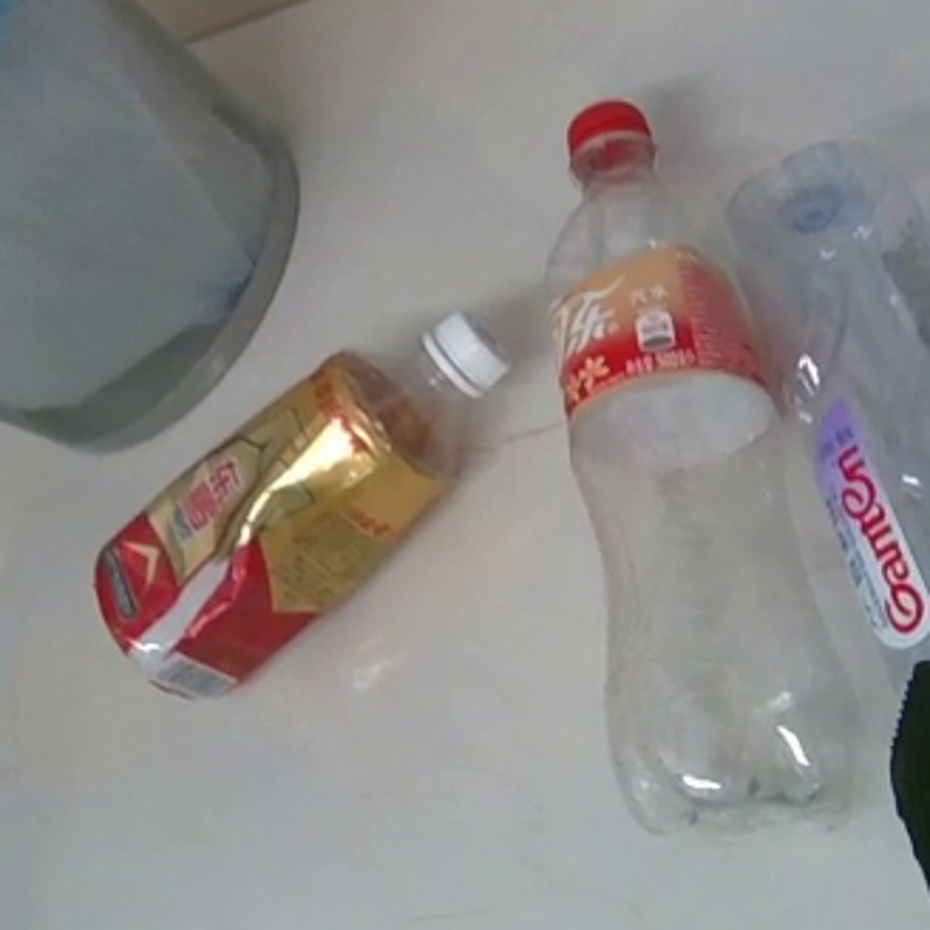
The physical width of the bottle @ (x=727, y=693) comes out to 5.8 centimetres.
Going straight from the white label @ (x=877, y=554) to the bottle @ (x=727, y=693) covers 5.0 centimetres.
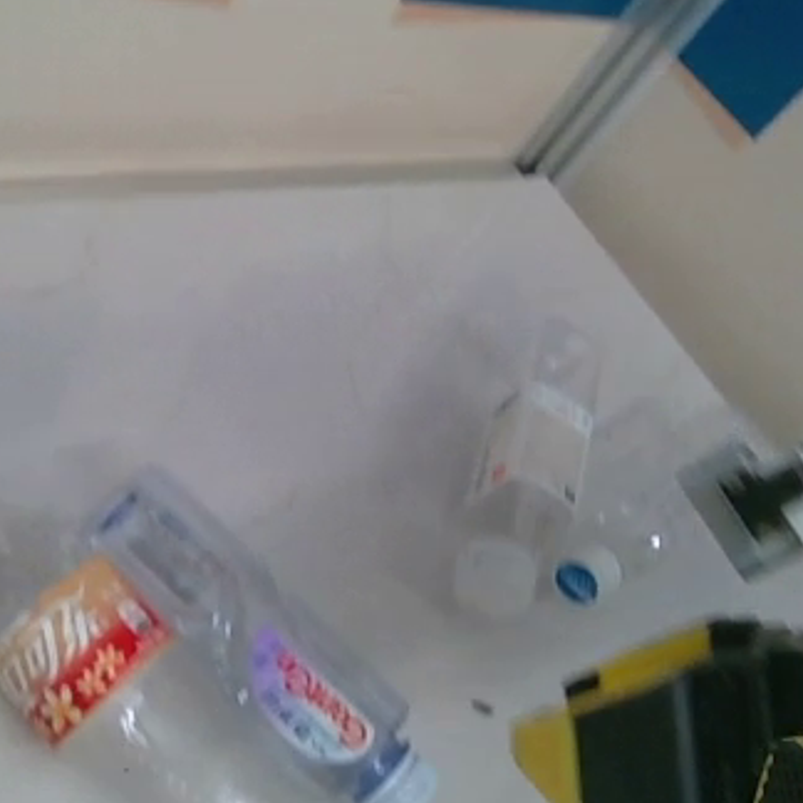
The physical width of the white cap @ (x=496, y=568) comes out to 4.1 centimetres.
